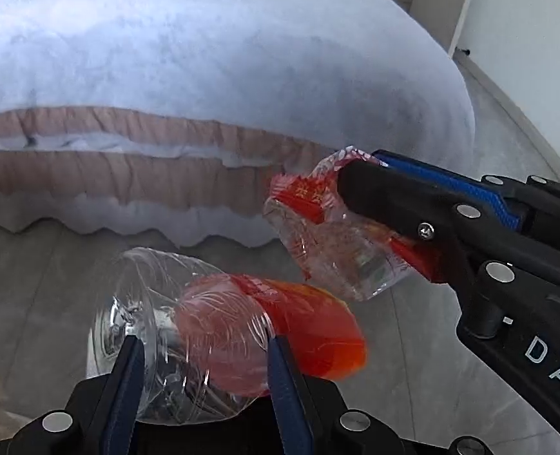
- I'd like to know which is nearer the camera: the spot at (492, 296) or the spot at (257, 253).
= spot at (492, 296)
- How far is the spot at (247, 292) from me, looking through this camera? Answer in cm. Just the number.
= 14.2
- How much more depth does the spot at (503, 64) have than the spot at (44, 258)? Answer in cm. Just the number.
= 124.7
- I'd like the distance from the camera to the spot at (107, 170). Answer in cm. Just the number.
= 64.8
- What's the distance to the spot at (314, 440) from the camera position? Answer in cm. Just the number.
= 7.2
